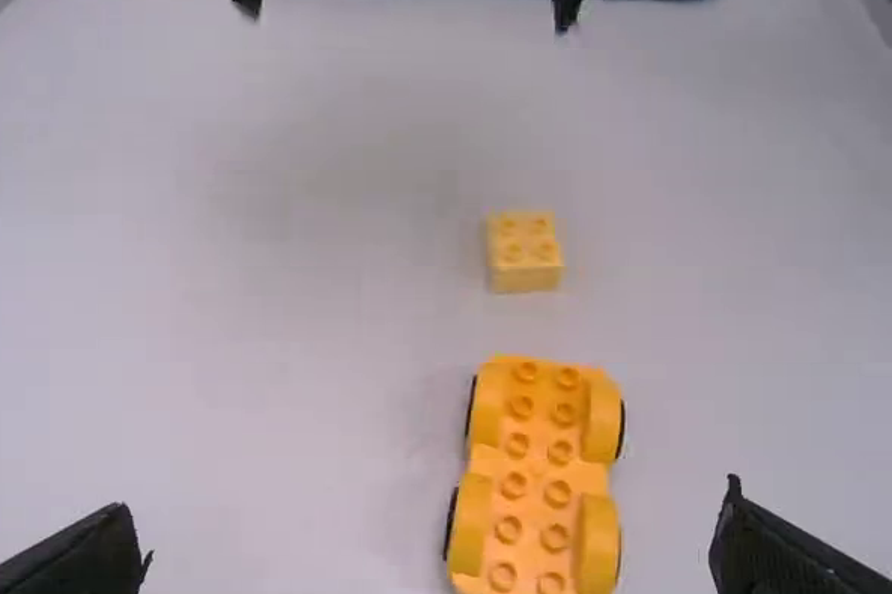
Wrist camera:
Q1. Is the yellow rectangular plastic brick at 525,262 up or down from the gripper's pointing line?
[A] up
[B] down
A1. [B] down

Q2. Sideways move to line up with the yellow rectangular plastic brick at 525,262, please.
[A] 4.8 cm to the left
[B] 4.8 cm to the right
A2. [B] 4.8 cm to the right

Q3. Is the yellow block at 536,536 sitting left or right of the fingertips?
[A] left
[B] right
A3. [B] right

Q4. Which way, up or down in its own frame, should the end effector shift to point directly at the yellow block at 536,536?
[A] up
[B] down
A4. [B] down

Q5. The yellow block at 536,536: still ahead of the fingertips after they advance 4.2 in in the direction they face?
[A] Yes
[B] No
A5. [B] No

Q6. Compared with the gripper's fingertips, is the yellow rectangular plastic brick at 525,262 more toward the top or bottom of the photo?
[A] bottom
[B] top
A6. [B] top

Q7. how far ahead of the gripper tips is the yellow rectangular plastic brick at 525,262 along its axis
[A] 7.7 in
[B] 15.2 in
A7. [A] 7.7 in

